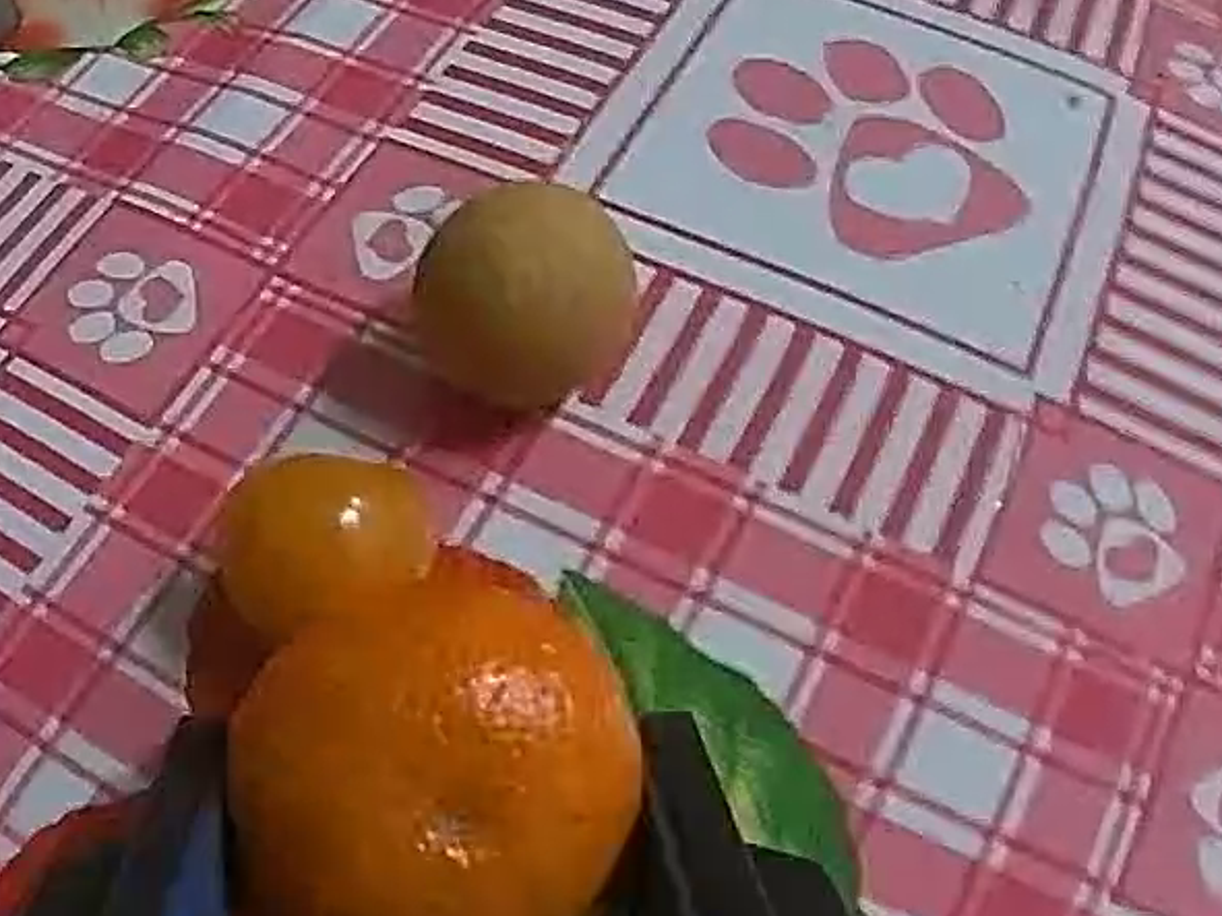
Prompt: Is the tan round fruit near (x=522, y=288) small enough across to fit a 5 centimetres opening? Reply YES or NO.
Response: YES

